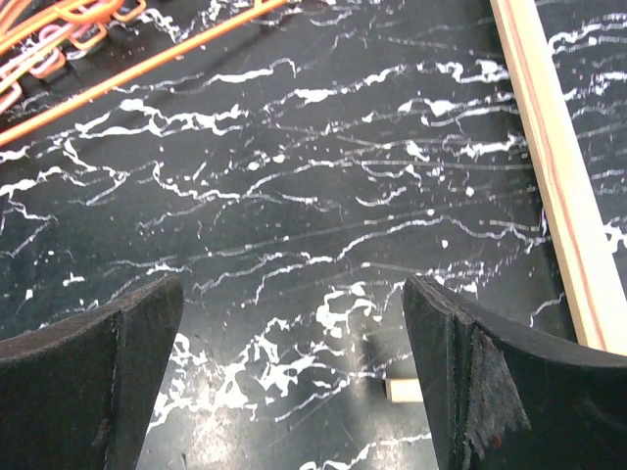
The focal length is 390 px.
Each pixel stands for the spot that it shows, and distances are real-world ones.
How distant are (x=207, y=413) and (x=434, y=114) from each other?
29.0cm

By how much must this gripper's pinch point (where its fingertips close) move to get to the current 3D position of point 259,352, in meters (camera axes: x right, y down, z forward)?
(-0.030, 0.062, 0.119)

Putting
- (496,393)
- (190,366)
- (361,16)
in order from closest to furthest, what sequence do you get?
1. (496,393)
2. (190,366)
3. (361,16)

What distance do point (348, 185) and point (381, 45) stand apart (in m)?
0.146

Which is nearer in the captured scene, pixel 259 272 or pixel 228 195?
pixel 259 272

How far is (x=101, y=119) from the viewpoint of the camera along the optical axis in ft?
1.110

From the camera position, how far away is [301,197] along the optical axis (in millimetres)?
305

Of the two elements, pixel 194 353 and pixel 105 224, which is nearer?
pixel 194 353

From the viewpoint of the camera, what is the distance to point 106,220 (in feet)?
1.005

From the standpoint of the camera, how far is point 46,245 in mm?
302

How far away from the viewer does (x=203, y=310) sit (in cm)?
28.0

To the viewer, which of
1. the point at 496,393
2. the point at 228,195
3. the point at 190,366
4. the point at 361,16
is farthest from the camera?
the point at 361,16

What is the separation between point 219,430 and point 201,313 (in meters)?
0.079

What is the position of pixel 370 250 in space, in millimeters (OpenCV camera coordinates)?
(42, 9, 288)

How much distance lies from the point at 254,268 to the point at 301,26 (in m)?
0.237

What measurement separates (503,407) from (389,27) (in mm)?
364

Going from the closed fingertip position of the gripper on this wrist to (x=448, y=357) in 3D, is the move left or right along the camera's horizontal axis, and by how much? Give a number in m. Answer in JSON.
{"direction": "right", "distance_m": 0.044}

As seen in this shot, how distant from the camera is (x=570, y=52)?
1.110 ft

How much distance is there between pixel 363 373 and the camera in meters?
0.260

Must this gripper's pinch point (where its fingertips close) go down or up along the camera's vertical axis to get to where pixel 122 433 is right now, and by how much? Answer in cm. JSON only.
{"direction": "down", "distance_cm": 3.5}

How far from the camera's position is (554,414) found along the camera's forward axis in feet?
0.198

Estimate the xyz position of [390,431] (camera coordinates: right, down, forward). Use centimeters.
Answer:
(4.9, 12.5, 24.8)

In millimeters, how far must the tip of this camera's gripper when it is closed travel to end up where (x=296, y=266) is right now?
138

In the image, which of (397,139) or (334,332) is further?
(397,139)

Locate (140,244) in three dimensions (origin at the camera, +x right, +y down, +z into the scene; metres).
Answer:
(-0.135, 0.004, 0.299)

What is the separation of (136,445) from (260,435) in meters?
0.160

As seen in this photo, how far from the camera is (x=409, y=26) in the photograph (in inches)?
14.00
